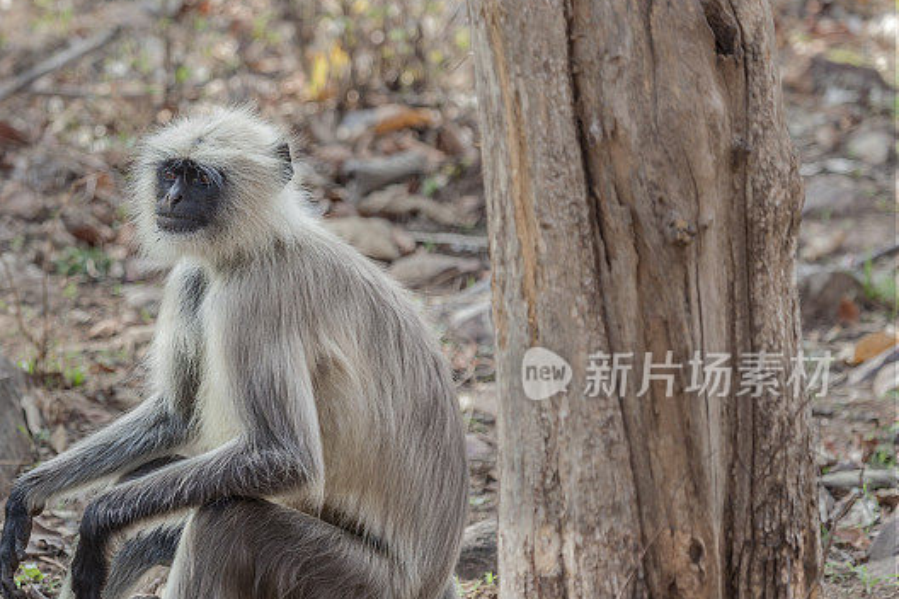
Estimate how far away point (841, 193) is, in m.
14.87
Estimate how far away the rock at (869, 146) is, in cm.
1628.1
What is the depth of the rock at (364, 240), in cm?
1399.2
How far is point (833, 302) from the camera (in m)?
12.88
